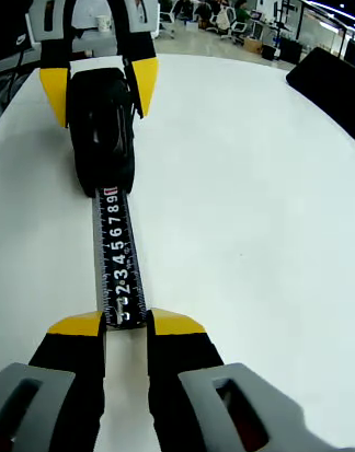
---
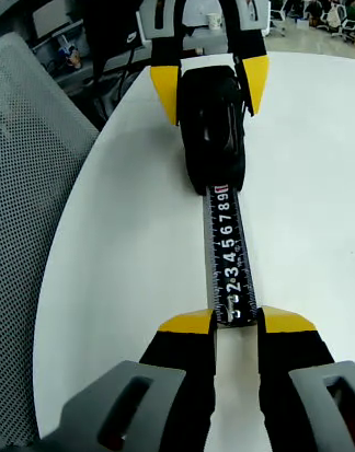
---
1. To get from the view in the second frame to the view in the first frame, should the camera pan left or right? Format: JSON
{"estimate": "right"}
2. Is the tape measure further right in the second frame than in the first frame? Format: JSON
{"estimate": "yes"}
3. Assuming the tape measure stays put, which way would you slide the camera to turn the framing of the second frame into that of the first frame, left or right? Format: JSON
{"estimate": "right"}
